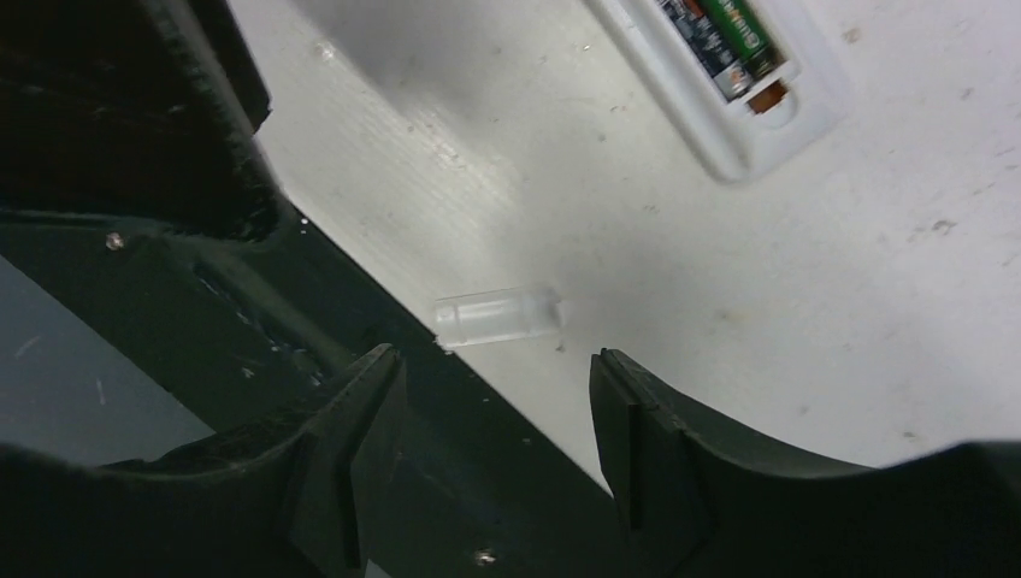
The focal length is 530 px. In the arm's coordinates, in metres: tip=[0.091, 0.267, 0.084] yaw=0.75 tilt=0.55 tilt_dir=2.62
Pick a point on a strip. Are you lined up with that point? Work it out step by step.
Strip: pixel (497, 317)
Going straight down, the gripper lands at: (532, 269)
Error right in the image: about -0.015 m
Error up in the image: about -0.022 m
Image right, in the arm's axes = (cos(yaw), sin(yaw)) = (cos(0.75), sin(0.75)) = (0.732, 0.682)
Image up, in the arm's axes = (-sin(yaw), cos(yaw)) = (-0.682, 0.732)
Move = error right * image right + error up * image up = -0.015 * (0.732, 0.682) + (-0.022) * (-0.682, 0.732) = (0.004, -0.026) m
New position = tip + move = (0.091, 0.267) + (0.004, -0.026) = (0.095, 0.241) m
Distance to move = sqrt(0.004^2 + (-0.026)^2) = 0.026 m
Lined up (within 0.02 m)? 0.026 >= 0.02, so no
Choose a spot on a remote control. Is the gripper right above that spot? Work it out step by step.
Remote control: pixel (754, 142)
Going straight down, the gripper lands at: (532, 269)
Error right in the image: about 0.076 m
Error up in the image: about 0.055 m
Image right, in the arm's axes = (cos(yaw), sin(yaw)) = (cos(0.75), sin(0.75)) = (0.732, 0.682)
Image up, in the arm's axes = (-sin(yaw), cos(yaw)) = (-0.682, 0.732)
Move = error right * image right + error up * image up = 0.076 * (0.732, 0.682) + 0.055 * (-0.682, 0.732) = (0.018, 0.092) m
New position = tip + move = (0.091, 0.267) + (0.018, 0.092) = (0.109, 0.359) m
Distance to move = sqrt(0.018^2 + 0.092^2) = 0.094 m
Lined up (within 0.02 m)? 0.094 >= 0.02, so no
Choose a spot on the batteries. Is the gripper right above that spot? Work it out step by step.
Batteries: pixel (715, 41)
Going straight down, the gripper lands at: (532, 269)
Error right in the image: about 0.060 m
Error up in the image: about 0.086 m
Image right, in the arm's axes = (cos(yaw), sin(yaw)) = (cos(0.75), sin(0.75)) = (0.732, 0.682)
Image up, in the arm's axes = (-sin(yaw), cos(yaw)) = (-0.682, 0.732)
Move = error right * image right + error up * image up = 0.060 * (0.732, 0.682) + 0.086 * (-0.682, 0.732) = (-0.015, 0.104) m
New position = tip + move = (0.091, 0.267) + (-0.015, 0.104) = (0.076, 0.371) m
Distance to move = sqrt((-0.015)^2 + 0.104^2) = 0.105 m
Lined up (within 0.02 m)? 0.105 >= 0.02, so no
